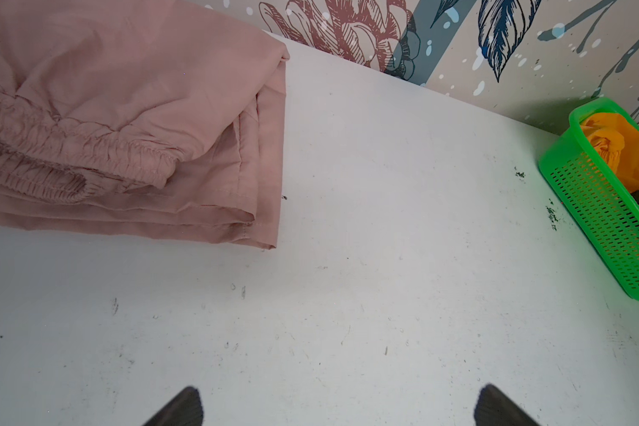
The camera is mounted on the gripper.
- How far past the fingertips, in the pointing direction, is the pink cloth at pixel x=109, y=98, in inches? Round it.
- 8 inches ahead.
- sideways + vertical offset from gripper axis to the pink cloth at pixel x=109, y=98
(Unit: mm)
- The gripper should go 193 millimeters to the left and 76 millimeters up.
